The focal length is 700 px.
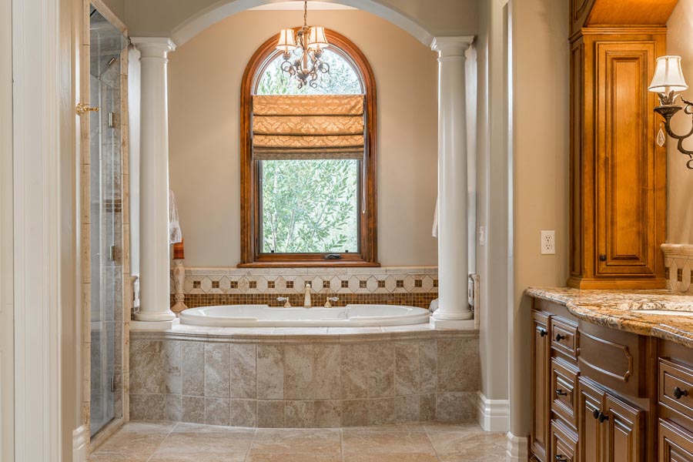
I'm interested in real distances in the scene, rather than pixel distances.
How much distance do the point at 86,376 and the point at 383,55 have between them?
3479 mm

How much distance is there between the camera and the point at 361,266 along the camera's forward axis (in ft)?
18.8

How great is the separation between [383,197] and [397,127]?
23.1 inches

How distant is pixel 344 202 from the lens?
5949 mm

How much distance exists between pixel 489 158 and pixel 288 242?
2.27 m

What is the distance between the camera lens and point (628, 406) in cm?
222

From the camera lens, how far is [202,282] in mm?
5688

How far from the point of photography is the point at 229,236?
578 cm

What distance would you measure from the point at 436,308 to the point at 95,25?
286 centimetres

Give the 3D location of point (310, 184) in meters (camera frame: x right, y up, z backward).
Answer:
(-0.30, 0.39, -5.96)

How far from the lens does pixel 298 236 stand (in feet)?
19.5

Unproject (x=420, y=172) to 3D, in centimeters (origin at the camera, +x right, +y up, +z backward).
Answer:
(60, 48, -578)

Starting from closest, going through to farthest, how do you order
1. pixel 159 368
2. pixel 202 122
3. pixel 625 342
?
pixel 625 342, pixel 159 368, pixel 202 122

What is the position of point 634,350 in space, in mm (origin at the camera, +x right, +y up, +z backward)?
(883, -367, -2156)

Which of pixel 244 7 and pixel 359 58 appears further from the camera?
pixel 359 58

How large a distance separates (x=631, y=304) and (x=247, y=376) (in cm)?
247

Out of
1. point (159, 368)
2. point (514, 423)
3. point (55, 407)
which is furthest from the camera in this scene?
point (159, 368)

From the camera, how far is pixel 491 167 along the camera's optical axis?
417 centimetres

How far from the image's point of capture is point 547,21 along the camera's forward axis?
11.0 ft

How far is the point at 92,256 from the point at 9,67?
2400 millimetres

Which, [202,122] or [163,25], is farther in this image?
[202,122]

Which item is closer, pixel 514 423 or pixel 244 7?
pixel 514 423

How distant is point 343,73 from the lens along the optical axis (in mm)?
5902
